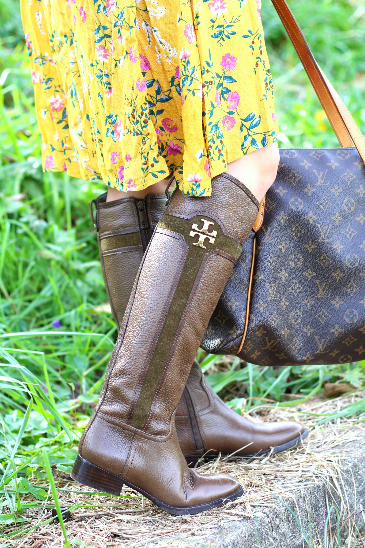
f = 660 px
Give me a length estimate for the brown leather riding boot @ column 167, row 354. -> 41.5 cm, roughly.
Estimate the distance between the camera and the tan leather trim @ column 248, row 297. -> 95.7 cm, roughly.
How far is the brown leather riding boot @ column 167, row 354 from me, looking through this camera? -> Roughly 86.0 cm from the viewpoint.
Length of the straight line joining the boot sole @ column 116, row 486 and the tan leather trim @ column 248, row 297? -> I get 31.7 cm.
